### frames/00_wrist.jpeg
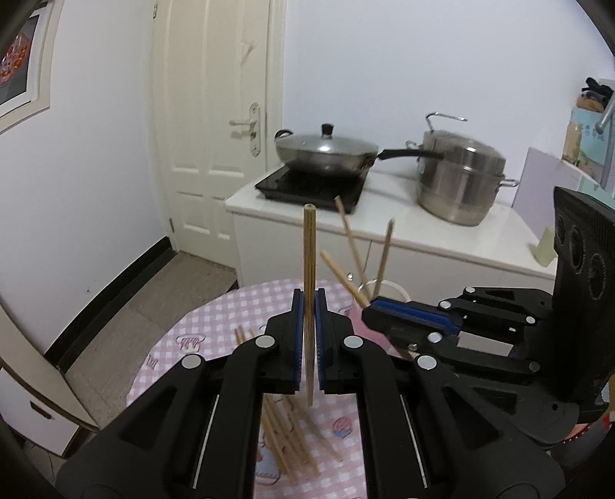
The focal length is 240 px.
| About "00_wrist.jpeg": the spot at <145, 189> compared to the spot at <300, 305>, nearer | The spot at <300, 305>. |
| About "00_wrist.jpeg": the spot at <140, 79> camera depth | 96.0 cm. |
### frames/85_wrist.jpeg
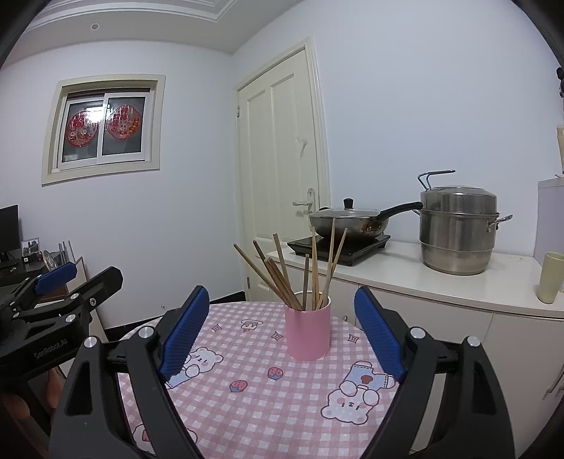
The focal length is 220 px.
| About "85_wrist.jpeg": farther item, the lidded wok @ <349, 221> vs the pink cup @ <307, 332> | The lidded wok. |
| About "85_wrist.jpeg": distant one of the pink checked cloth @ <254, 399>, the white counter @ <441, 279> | The white counter. |
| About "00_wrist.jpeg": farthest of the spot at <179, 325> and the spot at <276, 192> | The spot at <276, 192>. |
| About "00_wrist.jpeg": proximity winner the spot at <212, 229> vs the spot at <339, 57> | The spot at <339, 57>. |
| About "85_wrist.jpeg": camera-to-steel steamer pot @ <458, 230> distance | 43.4 cm. |
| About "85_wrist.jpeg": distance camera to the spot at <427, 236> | 54.2 cm. |
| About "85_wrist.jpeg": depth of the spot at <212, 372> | 31.0 cm. |
